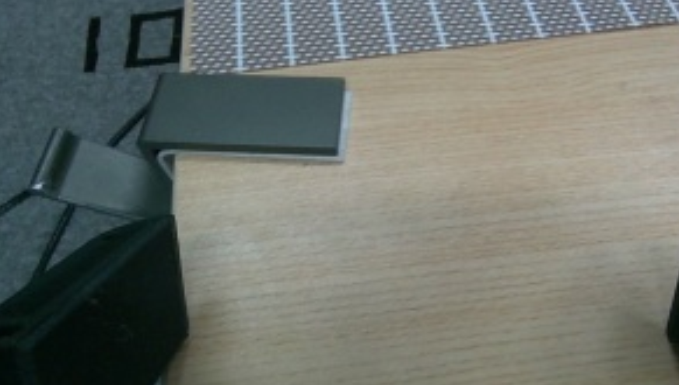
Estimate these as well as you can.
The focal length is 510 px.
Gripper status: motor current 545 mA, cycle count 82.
Estimate how far from the lens the surface at x=444, y=33 is.
about 13.2cm
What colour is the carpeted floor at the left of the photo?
Grey
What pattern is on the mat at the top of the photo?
It has a small woven or dotted pattern crossed by pale stripes.
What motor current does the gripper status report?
The reported motor current is 545 mA.
Distance between the surface at x=348, y=297 and the grey clip located at x=246, y=115 please
about 4.9cm
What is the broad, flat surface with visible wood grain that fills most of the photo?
It is a tabletop.
Verify: the grey clip located at x=246, y=115 has smaller depth from the camera than the surface at x=45, y=52.
yes
